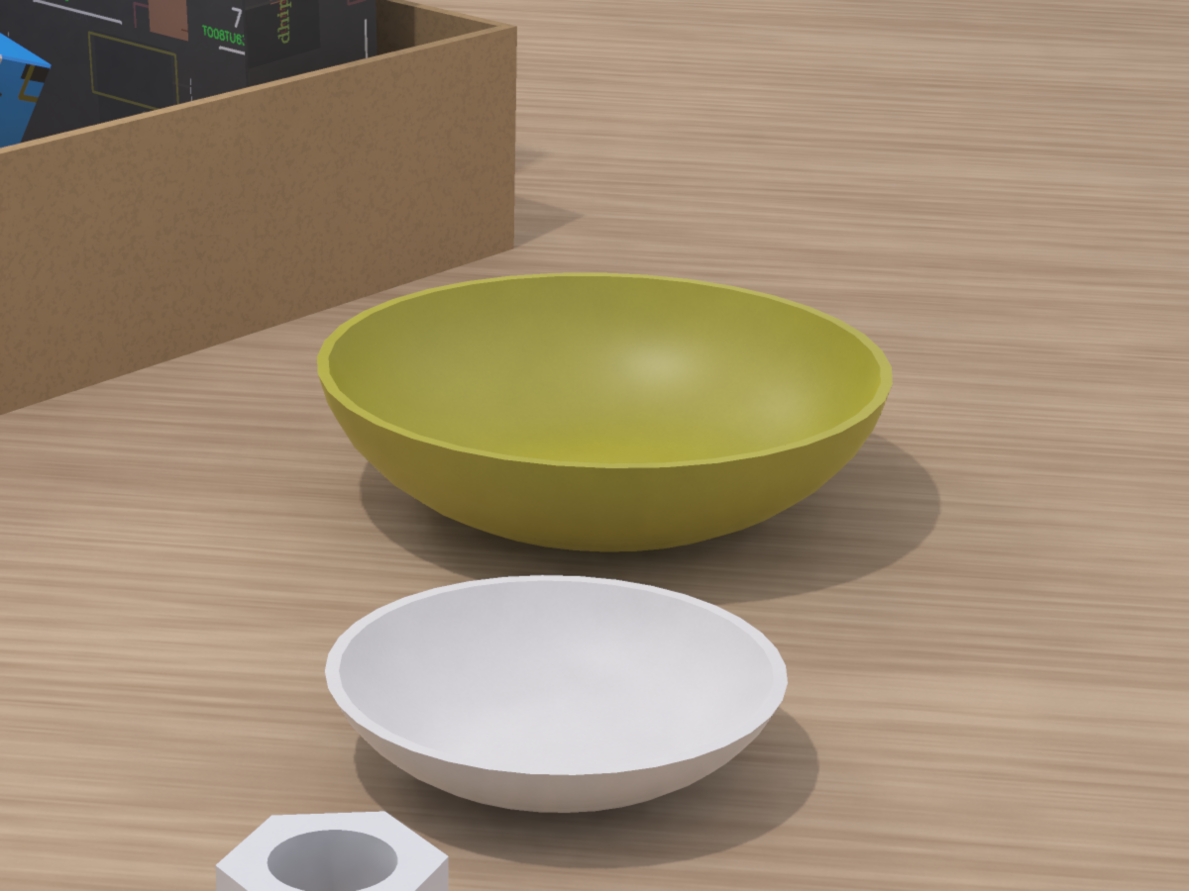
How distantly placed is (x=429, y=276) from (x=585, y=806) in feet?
1.25

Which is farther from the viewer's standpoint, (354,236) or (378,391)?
(354,236)

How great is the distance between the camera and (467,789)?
63.4cm

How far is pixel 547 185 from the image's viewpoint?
1.09 meters

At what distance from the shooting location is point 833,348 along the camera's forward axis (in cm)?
83.4

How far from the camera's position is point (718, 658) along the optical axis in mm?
692

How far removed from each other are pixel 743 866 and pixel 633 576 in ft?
0.49

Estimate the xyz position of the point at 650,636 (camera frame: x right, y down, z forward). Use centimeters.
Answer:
(1.3, 4.4, 70.5)

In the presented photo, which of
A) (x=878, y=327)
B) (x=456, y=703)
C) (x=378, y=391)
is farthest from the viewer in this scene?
(x=878, y=327)

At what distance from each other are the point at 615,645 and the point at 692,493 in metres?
0.05

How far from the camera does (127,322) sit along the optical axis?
0.89m

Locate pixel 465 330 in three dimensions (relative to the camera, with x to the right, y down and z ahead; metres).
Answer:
(-0.036, -0.032, 0.857)

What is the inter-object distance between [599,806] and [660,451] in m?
0.22

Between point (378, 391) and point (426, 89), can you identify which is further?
point (426, 89)

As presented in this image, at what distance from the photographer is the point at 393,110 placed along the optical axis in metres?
0.96

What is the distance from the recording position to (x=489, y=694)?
2.285 feet

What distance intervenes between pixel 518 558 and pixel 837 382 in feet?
0.35

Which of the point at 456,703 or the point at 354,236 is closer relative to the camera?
the point at 456,703

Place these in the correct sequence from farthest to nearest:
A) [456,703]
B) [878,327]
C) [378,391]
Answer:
1. [878,327]
2. [378,391]
3. [456,703]

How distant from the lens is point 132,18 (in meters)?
0.98

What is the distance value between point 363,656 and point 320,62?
341mm

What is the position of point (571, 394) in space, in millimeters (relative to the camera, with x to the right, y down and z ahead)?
(-6, -14, 860)

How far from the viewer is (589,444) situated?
2.769 ft
